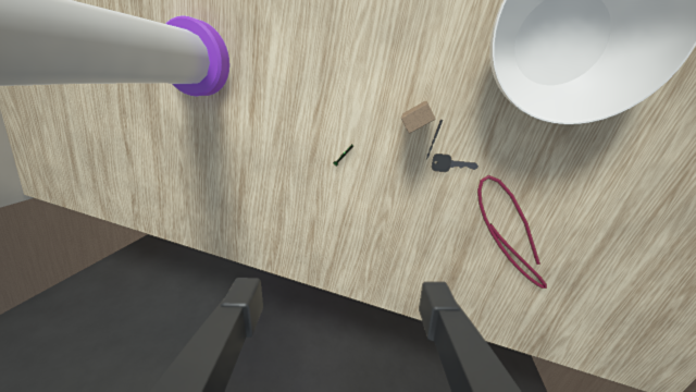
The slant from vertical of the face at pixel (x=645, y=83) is 12°.
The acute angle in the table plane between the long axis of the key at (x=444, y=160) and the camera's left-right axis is 3°.
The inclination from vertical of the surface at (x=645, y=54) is 35°.
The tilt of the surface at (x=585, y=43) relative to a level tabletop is 0°.
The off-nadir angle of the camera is 24°.
